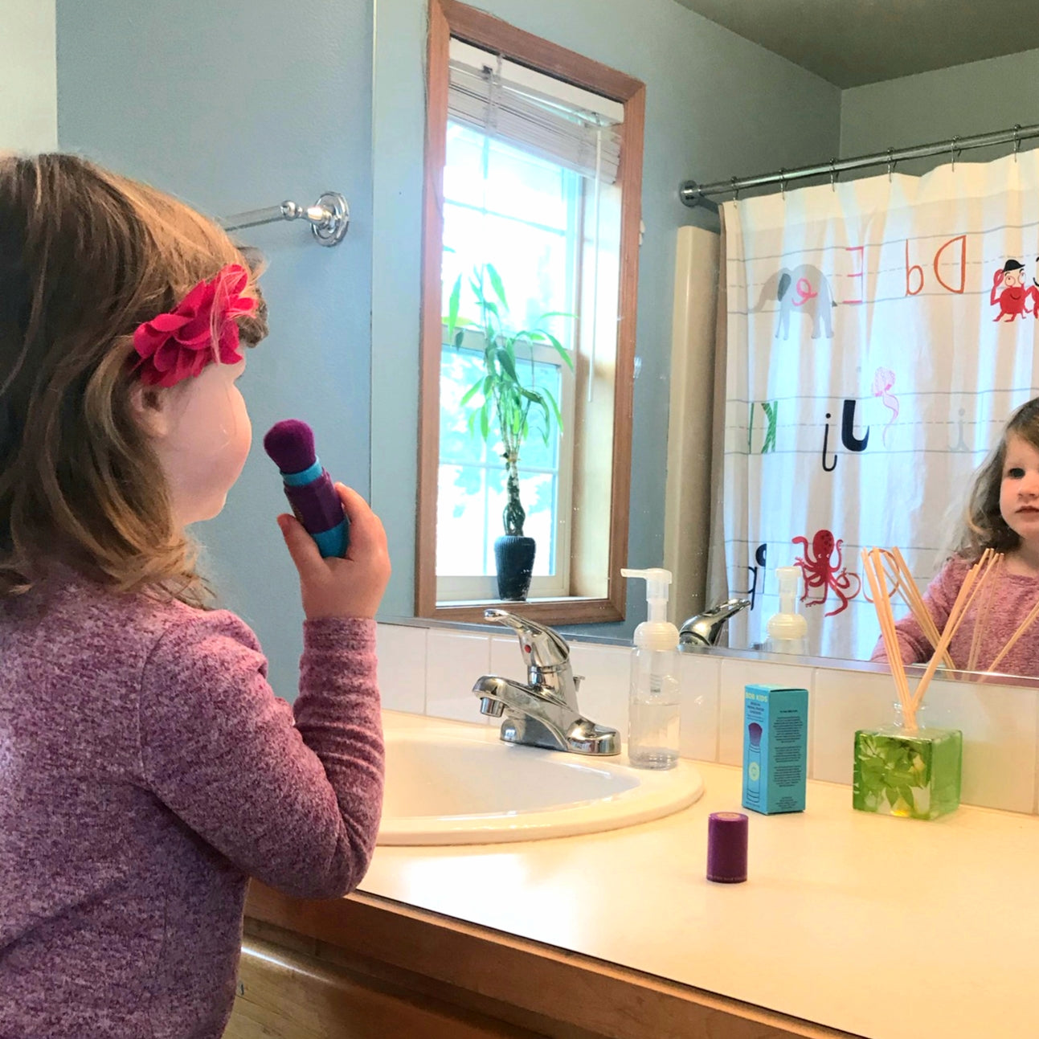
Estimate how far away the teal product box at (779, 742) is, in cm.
104.3
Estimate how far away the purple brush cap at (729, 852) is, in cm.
83.1
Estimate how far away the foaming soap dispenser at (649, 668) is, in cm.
117.6
